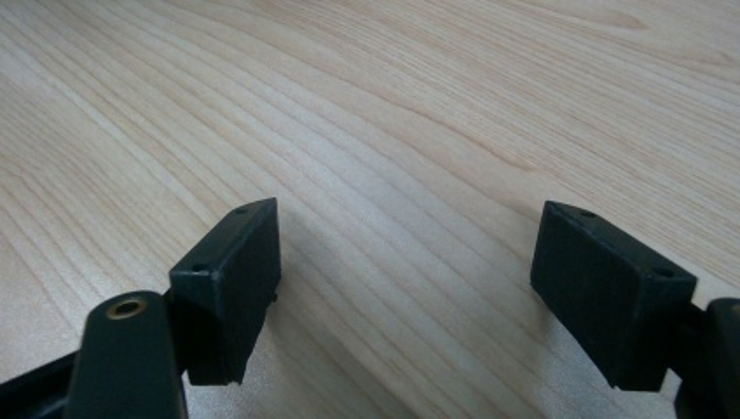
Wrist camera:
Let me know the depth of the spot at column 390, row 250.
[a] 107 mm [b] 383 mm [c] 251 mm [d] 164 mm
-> [a] 107 mm
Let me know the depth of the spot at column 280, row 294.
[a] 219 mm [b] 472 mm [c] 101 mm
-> [c] 101 mm
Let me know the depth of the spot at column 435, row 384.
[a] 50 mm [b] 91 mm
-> [b] 91 mm
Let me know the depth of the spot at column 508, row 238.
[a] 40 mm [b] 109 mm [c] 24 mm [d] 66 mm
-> [b] 109 mm
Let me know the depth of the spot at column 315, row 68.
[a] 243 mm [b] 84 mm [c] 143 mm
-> [c] 143 mm
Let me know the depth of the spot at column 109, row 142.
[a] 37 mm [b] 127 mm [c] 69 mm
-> [b] 127 mm
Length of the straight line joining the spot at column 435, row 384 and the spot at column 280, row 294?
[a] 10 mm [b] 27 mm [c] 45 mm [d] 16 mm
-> [c] 45 mm
